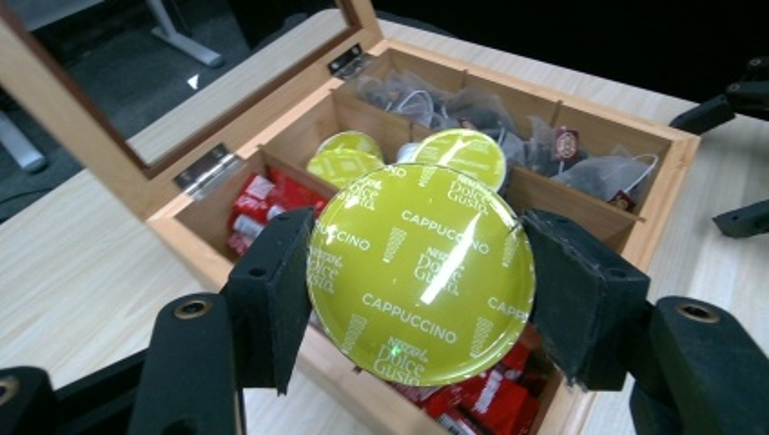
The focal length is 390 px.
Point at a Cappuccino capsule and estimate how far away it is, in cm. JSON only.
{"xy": [418, 272], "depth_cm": 7.7}
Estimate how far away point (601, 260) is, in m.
0.071
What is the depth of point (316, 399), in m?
0.223
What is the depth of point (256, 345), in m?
0.070
